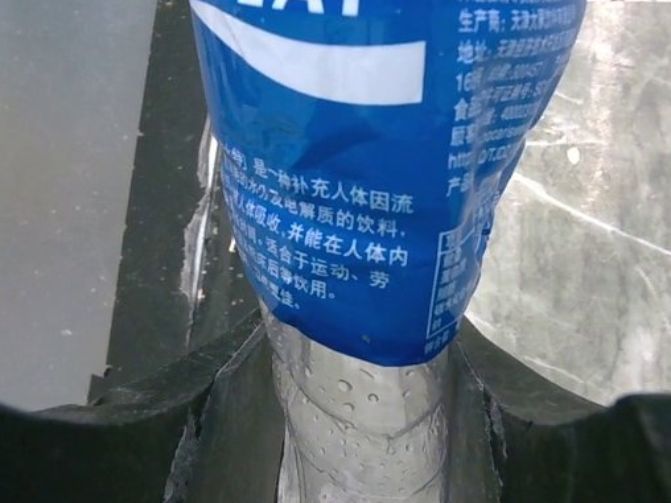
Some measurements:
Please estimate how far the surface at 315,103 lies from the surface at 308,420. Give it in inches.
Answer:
A straight line from the surface at 315,103 to the surface at 308,420 would be 2.5 in long.
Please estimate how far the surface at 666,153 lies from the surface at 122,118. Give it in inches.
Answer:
A straight line from the surface at 666,153 to the surface at 122,118 would be 12.1 in long.
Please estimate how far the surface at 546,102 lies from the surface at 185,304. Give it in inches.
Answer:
A straight line from the surface at 546,102 to the surface at 185,304 would be 10.5 in long.
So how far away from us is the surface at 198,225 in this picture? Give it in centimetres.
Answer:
The surface at 198,225 appears at a camera distance of 30.7 cm.
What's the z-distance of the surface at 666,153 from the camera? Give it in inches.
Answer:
The estimated depth of the surface at 666,153 from the camera is 9.6 in.
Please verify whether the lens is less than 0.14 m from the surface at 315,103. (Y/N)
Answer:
Y
